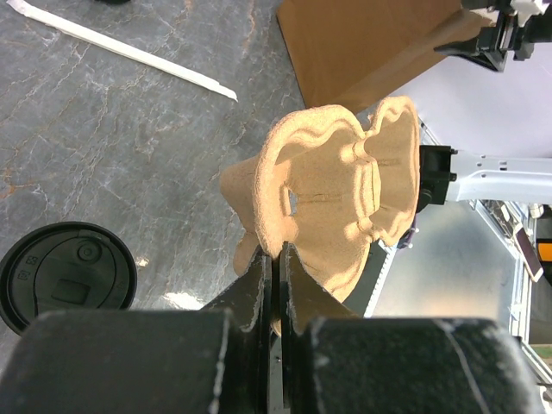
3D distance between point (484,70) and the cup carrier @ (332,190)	652 mm
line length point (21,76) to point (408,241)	608 mm
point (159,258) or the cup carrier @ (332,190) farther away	point (159,258)
